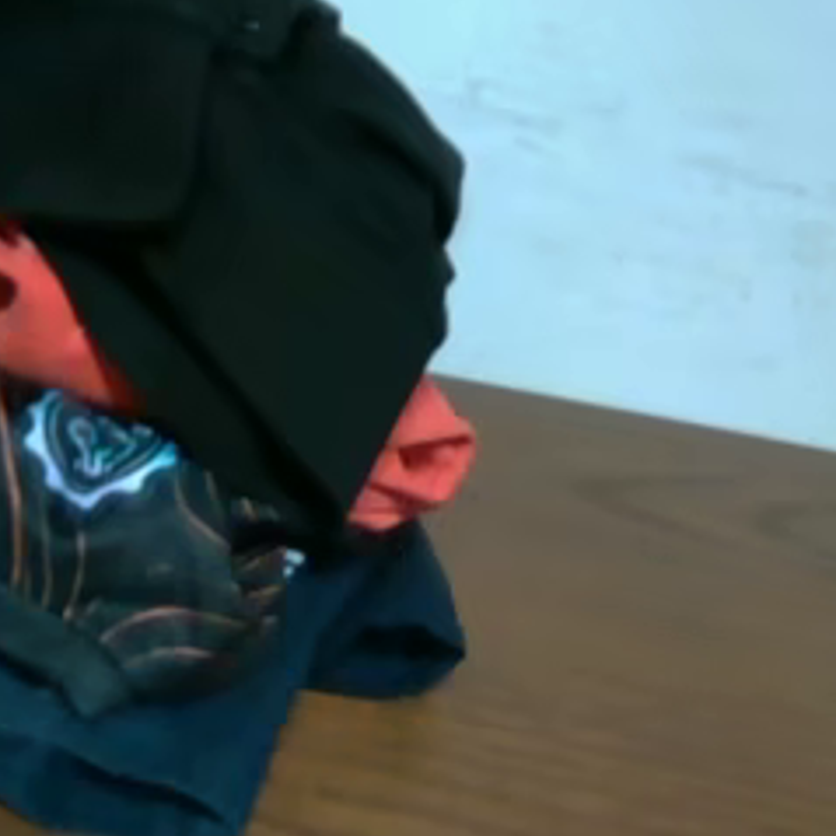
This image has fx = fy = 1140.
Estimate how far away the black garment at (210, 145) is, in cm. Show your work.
Physical size ≈ 11.0 cm
Endpoints: (61, 278), (338, 33)
Size in pixels = √((338 - 61)² + (278 - 33)²) = 370 px
Depth = focal length · physical size / size in pixels = 1140 · 11.0 / 370 = 33.9 cm
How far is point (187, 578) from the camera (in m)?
0.319
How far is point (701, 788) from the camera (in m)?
0.384
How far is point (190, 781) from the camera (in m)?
0.305
